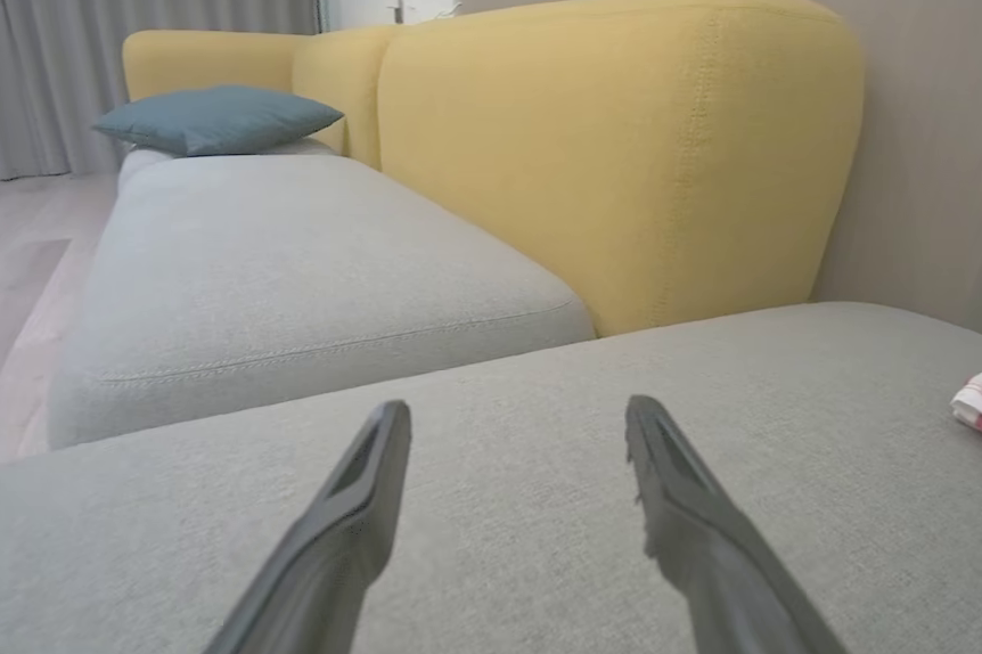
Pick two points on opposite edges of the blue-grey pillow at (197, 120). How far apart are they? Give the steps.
Real size: about 65.7 cm
Edges: (95, 125), (342, 115)
Apparent size = sqrt((342 - 95)^2 + (125 - 115)^2) = 247 px
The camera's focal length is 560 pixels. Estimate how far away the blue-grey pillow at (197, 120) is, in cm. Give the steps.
Depth = focal length * real size / apparent size = 560 * 65.7 / 247 = 149.0 cm
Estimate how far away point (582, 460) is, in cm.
30.5
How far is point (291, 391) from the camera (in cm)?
50.9
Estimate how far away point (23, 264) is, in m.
1.624
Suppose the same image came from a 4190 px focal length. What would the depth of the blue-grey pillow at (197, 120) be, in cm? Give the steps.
Depth = focal length * real size / apparent size = 4190 * 65.7 / 247 = 1114.5 cm
